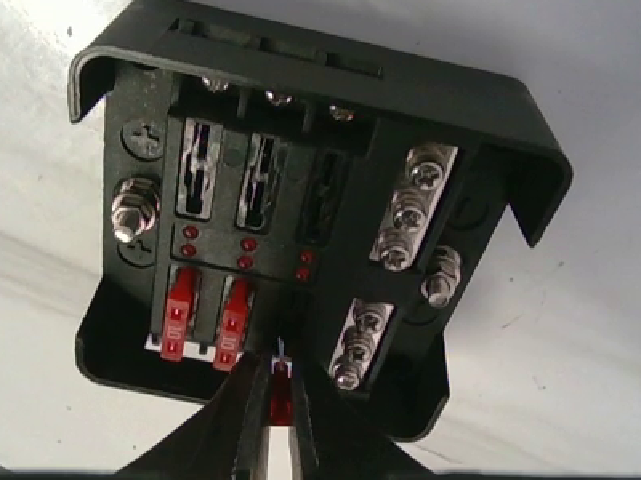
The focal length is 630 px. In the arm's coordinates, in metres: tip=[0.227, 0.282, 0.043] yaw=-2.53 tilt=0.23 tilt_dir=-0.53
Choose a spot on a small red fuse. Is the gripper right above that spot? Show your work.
Small red fuse: pixel (181, 296)
Going straight down, the gripper lands at: (267, 365)
Offset right in the image ≈ -0.018 m
Offset up in the image ≈ 0.019 m
Image right, in the arm's axes = (cos(yaw), sin(yaw)) = (cos(-2.53), sin(-2.53)) = (-0.819, -0.574)
Image up, in the arm's axes = (-sin(yaw), cos(yaw)) = (0.574, -0.819)
Move = offset right · image right + offset up · image up = -0.018 · (-0.819, -0.574) + 0.019 · (0.574, -0.819) = (0.026, -0.005) m
New position = tip + move = (0.227, 0.282) + (0.026, -0.005) = (0.253, 0.277) m
Length of the move = √(0.026² + (-0.005)²) = 0.026 m
Lined up (within 0.02 m)? 0.026 ≥ 0.02, so no
